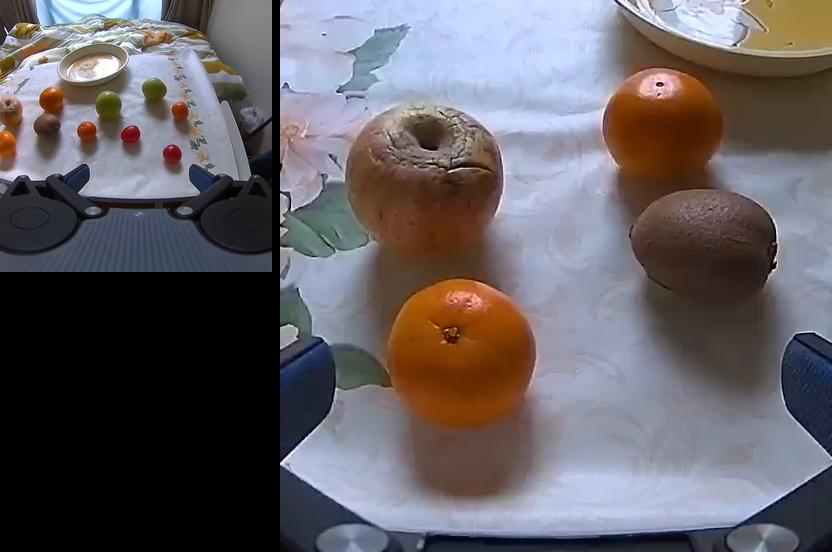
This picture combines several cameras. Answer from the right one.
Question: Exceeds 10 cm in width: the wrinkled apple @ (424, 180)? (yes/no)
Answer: no

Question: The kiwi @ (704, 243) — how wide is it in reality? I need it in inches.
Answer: 2.4 in

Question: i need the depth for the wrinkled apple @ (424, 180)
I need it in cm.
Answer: 27.6 cm

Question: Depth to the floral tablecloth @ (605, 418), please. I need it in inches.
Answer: 10.4 in

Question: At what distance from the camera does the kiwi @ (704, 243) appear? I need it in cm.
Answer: 27.5 cm

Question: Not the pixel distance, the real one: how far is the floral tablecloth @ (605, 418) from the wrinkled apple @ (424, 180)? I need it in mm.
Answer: 119 mm

